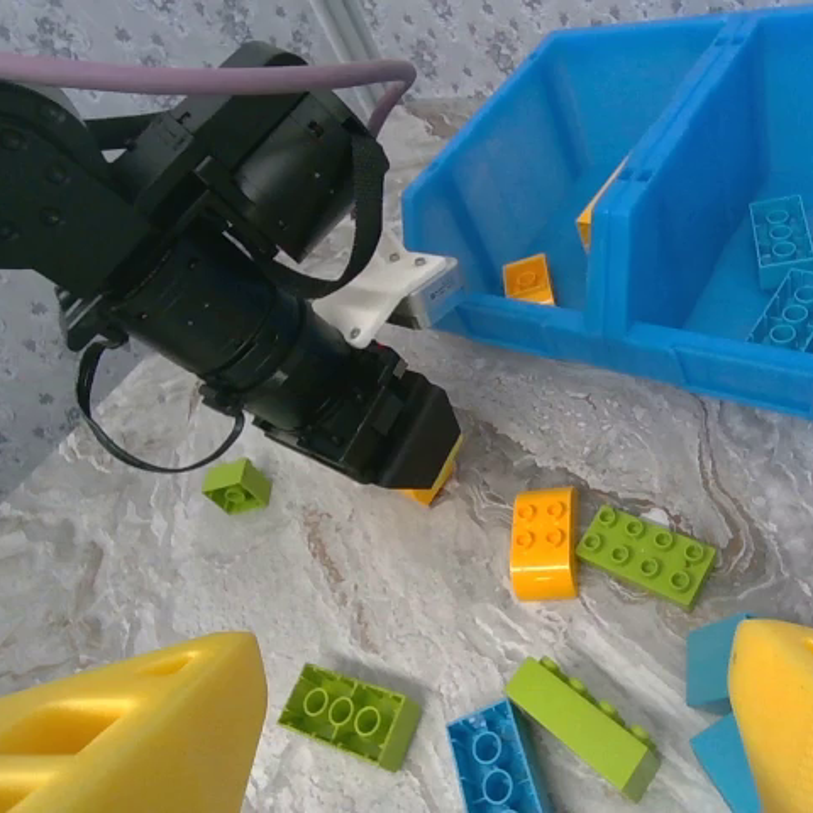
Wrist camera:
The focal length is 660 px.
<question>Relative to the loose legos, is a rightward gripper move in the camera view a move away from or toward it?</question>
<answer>Toward</answer>
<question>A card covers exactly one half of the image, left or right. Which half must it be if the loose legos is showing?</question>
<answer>Left</answer>
